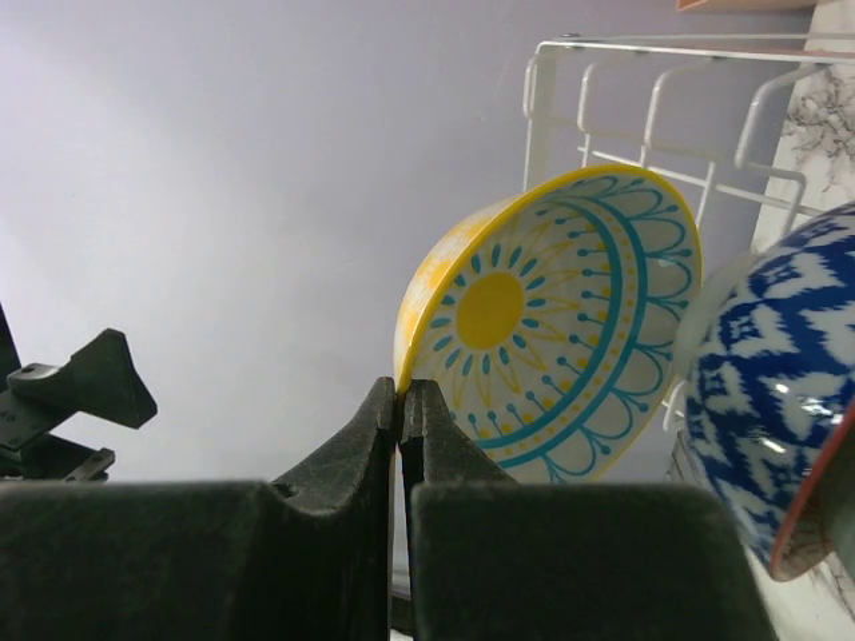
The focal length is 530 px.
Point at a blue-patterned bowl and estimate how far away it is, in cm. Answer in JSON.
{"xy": [770, 383], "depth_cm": 11.8}
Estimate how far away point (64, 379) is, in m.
0.344
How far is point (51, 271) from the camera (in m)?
0.673
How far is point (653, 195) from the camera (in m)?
0.164
